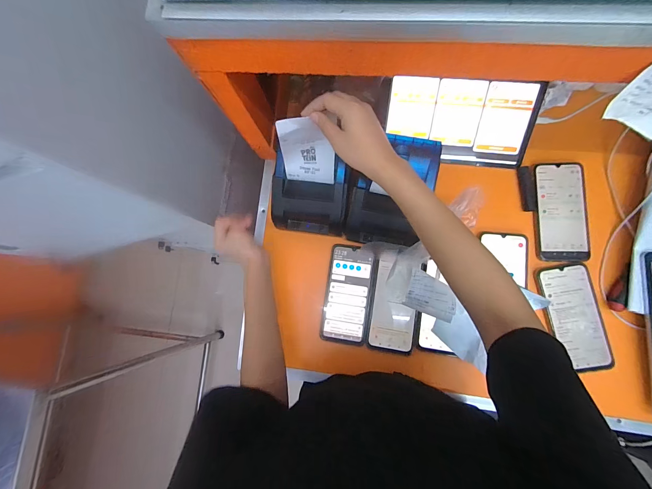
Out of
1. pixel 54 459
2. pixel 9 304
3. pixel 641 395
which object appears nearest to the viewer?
pixel 641 395

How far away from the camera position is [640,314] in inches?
18.20

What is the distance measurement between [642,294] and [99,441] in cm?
206.0

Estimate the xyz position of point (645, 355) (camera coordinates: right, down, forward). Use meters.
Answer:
(0.494, 0.171, 0.460)

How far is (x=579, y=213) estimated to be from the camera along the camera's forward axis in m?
0.50

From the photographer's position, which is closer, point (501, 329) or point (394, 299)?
point (501, 329)

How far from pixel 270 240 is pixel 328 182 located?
164 mm

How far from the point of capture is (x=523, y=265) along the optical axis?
1.652ft

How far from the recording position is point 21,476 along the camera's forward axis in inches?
22.84

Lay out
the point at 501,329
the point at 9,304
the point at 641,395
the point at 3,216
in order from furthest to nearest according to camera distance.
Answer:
1. the point at 9,304
2. the point at 3,216
3. the point at 641,395
4. the point at 501,329

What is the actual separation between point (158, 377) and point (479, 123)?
165.3 centimetres

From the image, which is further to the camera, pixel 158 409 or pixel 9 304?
pixel 9 304

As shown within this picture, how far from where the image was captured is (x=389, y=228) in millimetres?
479

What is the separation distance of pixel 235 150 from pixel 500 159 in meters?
0.56

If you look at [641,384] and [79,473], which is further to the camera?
[79,473]

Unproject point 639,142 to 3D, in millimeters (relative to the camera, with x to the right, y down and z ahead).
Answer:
(503, -164, 476)

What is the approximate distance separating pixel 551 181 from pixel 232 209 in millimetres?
668

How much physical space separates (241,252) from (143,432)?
1.51 m

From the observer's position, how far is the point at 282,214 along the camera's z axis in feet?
1.67

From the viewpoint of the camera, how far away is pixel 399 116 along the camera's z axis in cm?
52.4

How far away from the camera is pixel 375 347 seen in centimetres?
51.7

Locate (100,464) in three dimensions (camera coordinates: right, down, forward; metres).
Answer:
(-1.092, 1.066, 1.439)

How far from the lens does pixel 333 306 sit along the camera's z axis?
525 millimetres
